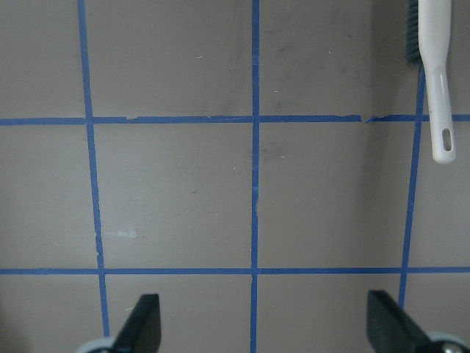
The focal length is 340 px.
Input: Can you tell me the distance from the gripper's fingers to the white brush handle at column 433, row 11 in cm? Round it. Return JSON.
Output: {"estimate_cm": 43}
